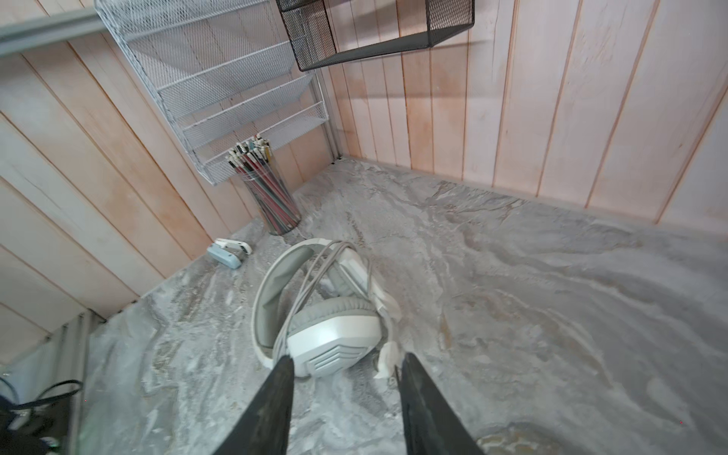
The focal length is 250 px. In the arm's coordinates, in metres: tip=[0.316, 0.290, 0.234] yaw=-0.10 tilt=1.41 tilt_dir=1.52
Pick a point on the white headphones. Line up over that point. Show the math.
White headphones: pixel (334, 338)
Going straight down, the gripper lands: below the picture
Error right in the picture ≈ -0.042 m
Error up in the picture ≈ 0.087 m
Picture right, in the arm's axes = (cos(yaw), sin(yaw)) = (cos(-0.10), sin(-0.10)) = (0.995, -0.100)
Picture up, in the arm's axes = (-sin(yaw), cos(yaw)) = (0.100, 0.995)
Move = error right × picture right + error up × picture up = -0.042 × (0.995, -0.100) + 0.087 × (0.100, 0.995) = (-0.033, 0.091) m
Goal = tip + move = (0.316, 0.290) + (-0.033, 0.091) = (0.283, 0.381) m
Length of the move = √((-0.033)² + 0.091²) = 0.097 m
Lined up already (within 0.02 m)? 0.097 ≥ 0.02, so no
